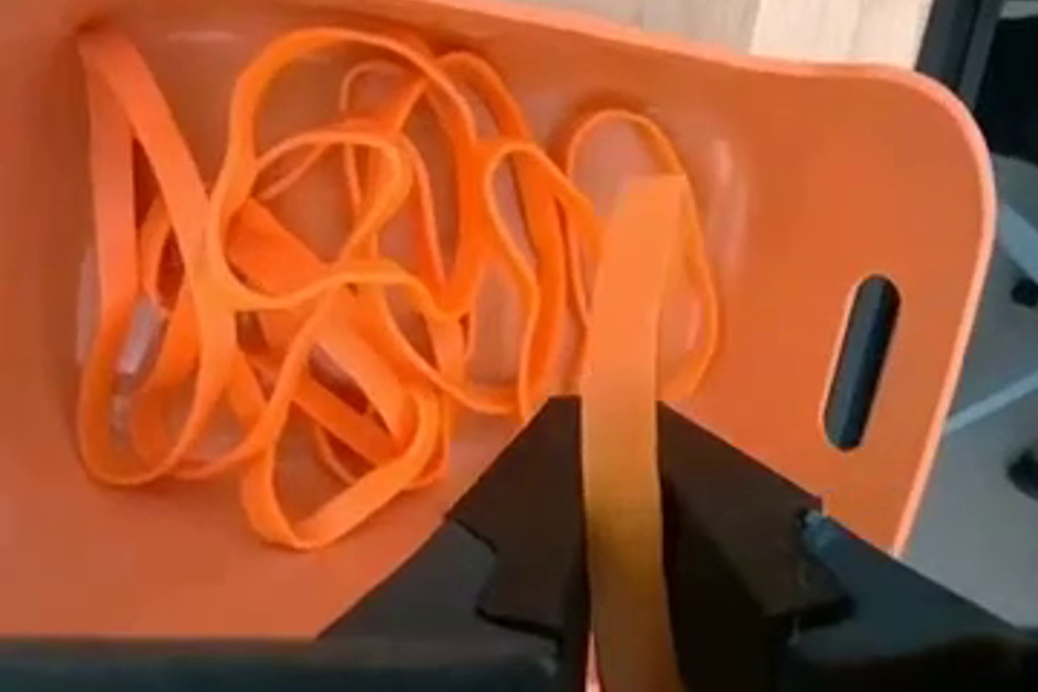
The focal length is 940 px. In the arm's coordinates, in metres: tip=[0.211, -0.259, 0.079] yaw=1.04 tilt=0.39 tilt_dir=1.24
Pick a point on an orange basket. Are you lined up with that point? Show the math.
Orange basket: pixel (831, 148)
Where the gripper would land: (439, 307)
Offset right in the image ~ 0.068 m
Offset up in the image ~ 0.027 m
Image right, in the arm's axes = (cos(yaw), sin(yaw)) = (cos(1.04), sin(1.04)) = (0.506, 0.862)
Image up, in the arm's axes = (-sin(yaw), cos(yaw)) = (-0.862, 0.506)
Move = offset right * image right + offset up * image up = 0.068 * (0.506, 0.862) + 0.027 * (-0.862, 0.506) = (0.011, 0.072) m
New position = tip + move = (0.211, -0.259) + (0.011, 0.072) = (0.222, -0.187) m
Distance to move = sqrt(0.011**2 + 0.072**2) = 0.073 m
Lined up (within 0.02 m)? 0.073 >= 0.02, so no
